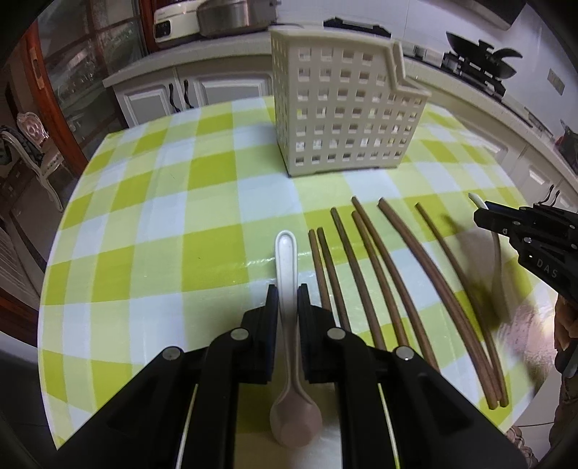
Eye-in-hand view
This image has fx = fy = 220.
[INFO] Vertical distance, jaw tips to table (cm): 3.3
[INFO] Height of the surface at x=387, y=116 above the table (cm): 7.4
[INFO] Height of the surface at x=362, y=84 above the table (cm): 10.6
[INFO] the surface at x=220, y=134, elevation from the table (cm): 0.0
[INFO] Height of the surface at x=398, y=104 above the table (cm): 8.9
